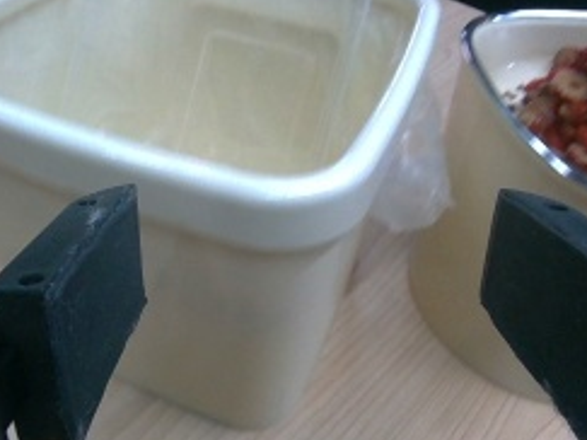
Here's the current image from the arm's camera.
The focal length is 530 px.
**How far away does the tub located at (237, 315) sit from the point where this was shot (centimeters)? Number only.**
16.6

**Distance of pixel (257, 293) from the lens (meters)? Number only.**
0.156

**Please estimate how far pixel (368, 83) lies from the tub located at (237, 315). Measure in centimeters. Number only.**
13.1

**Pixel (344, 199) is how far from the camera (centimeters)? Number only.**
13.1

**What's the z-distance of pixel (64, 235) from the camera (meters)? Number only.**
0.078

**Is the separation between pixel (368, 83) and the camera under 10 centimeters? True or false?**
false

